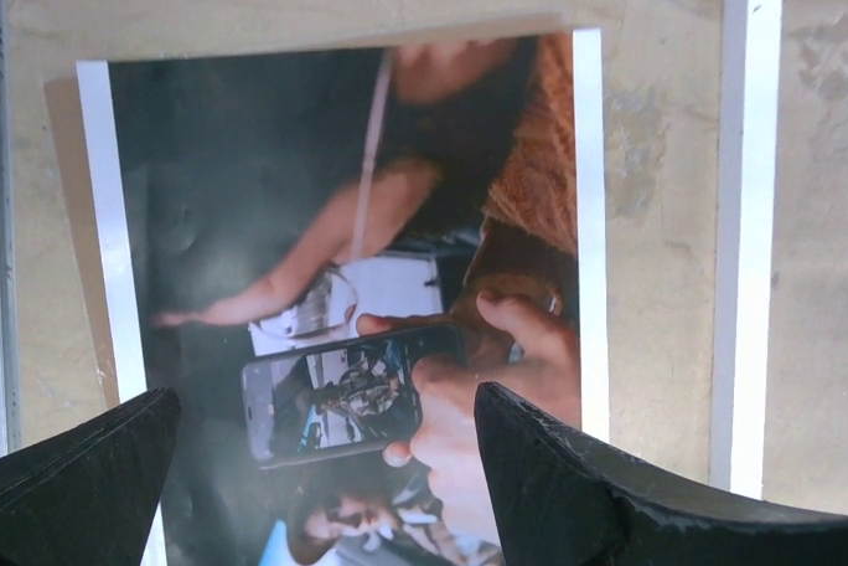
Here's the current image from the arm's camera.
What is the forward (approach-axis) distance from the jaw tips to the metal strip at <746, 104> (millimetres)? -> 224
Determine the left-right offset of the metal strip at <746, 104> from the fingertips. Use millimetres. Use signs: + is right. -> 247
